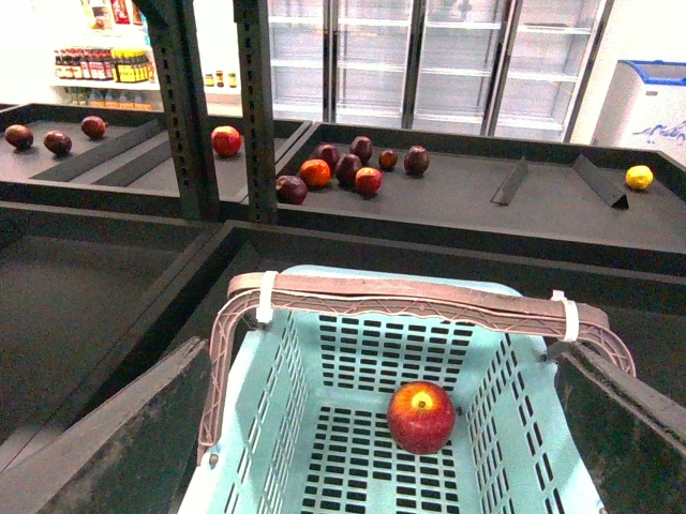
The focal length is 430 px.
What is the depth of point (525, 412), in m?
0.41
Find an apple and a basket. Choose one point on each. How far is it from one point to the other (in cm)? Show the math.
Apple: at (420, 416), depth ≈ 50.3 cm
Basket: at (354, 354), depth ≈ 56.1 cm
Offset in the image plane ≈ 9.7 cm
Depth offset = 56.1 - 50.3 = 5.8 cm
Distance = √(offset in the image plane² + depth offset²) = √(9.7² + 5.8²) = 11.3 cm
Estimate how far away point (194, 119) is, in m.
0.84
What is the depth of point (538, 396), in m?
0.39
